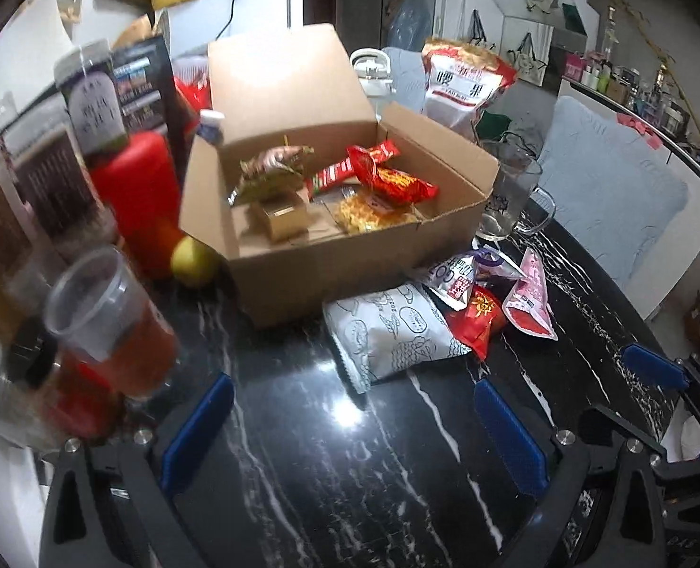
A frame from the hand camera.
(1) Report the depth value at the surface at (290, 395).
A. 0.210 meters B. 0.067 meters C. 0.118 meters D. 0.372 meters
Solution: A
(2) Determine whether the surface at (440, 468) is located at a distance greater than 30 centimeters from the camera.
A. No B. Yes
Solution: A
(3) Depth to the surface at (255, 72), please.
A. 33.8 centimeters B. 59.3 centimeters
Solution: A
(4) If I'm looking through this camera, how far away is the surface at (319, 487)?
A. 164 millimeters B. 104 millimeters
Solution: A
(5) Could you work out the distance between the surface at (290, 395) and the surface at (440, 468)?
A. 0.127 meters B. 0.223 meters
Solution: A
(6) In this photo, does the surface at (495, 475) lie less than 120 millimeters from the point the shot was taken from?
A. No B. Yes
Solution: A
